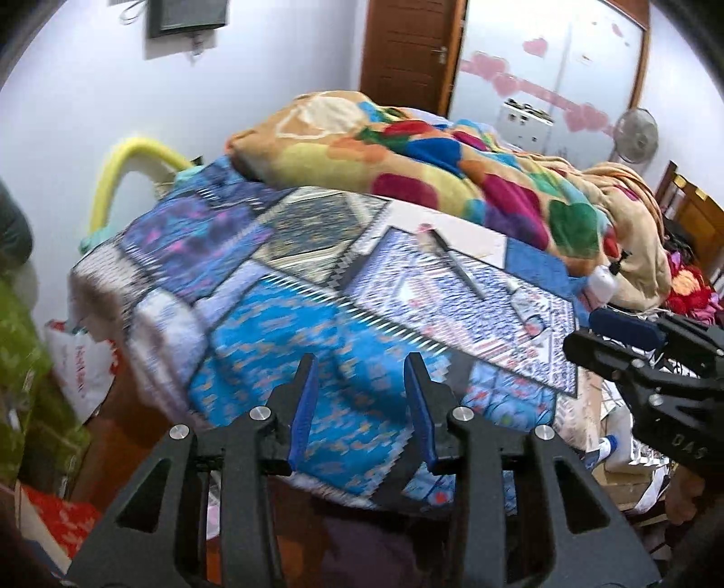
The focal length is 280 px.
Relative to the camera, the surface at (386,231) sits at a depth of 42.8 centimetres.
From where the picture was taken, the surface at (540,359) is about 28.7 centimetres away.
The 3D distance between the surface at (163,406) and the surface at (212,381) comes to 12.6 centimetres.
The z-distance from the camera to the surface at (384,225) is 44.0 centimetres.
The surface at (163,406) appears at a camera distance of 29.9 centimetres.
From where the picture was taken, the surface at (212,381) is about 28.2 centimetres away.
